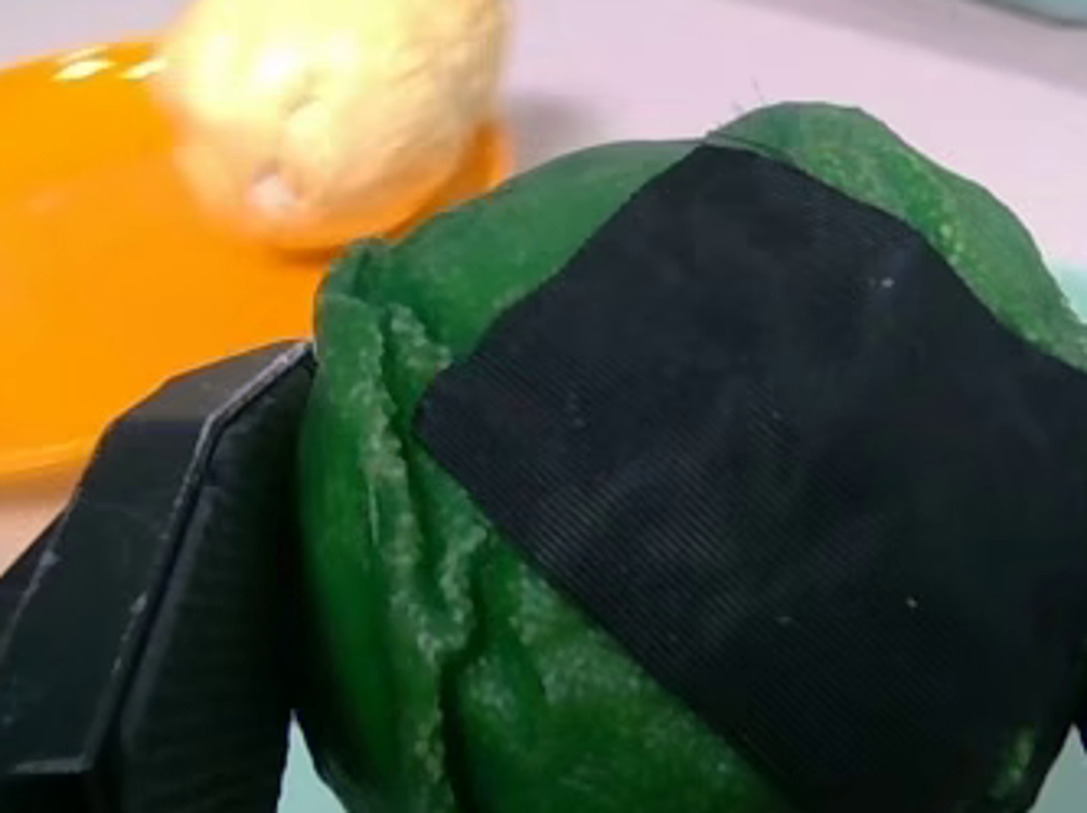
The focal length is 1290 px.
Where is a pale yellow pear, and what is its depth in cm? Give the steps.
Position in the image: (331, 76)
Endpoints: (158, 81), (494, 93)
Apparent size = sqrt((494 - 158)^2 + (93 - 81)^2) = 336 px
Real size ≈ 7.9 cm
Depth = focal length * real size / apparent size = 1290 * 7.9 / 336 = 30.3 cm
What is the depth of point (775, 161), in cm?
8.1
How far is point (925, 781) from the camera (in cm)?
6.6
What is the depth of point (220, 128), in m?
0.29
